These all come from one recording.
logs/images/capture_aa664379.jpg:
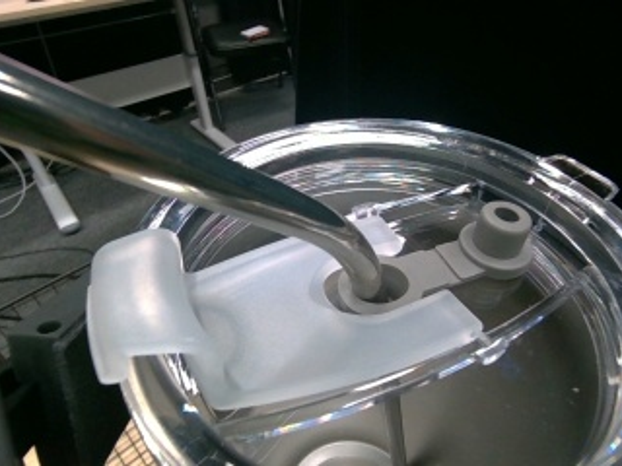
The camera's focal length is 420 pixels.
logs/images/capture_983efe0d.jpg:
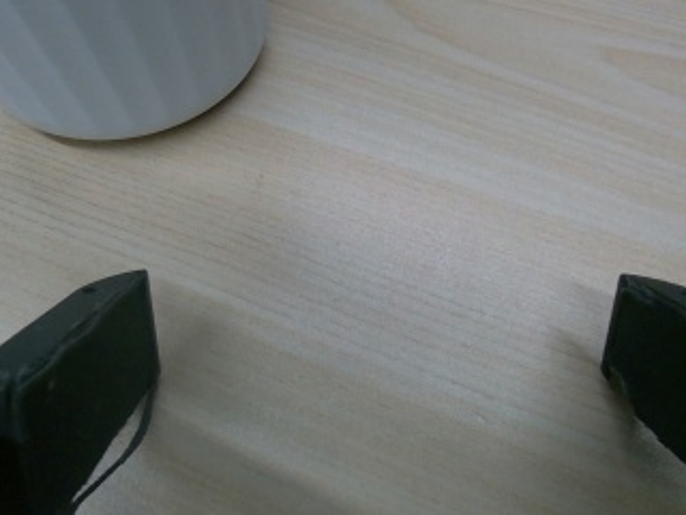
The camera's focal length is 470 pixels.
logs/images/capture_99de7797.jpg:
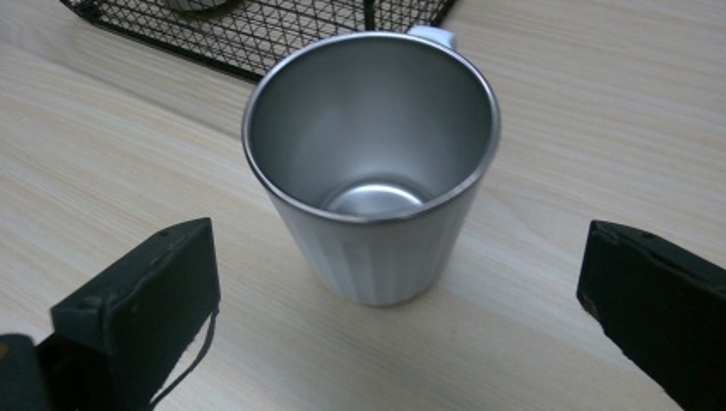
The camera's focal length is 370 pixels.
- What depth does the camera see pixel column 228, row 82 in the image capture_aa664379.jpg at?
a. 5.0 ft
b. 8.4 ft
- b
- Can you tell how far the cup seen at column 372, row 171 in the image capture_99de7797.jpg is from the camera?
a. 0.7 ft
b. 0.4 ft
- a
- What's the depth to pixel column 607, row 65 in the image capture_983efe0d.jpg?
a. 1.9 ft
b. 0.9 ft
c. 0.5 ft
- c
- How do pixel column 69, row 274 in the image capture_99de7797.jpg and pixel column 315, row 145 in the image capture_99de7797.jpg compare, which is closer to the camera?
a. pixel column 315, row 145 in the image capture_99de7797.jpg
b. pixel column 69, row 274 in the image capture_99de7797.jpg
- a
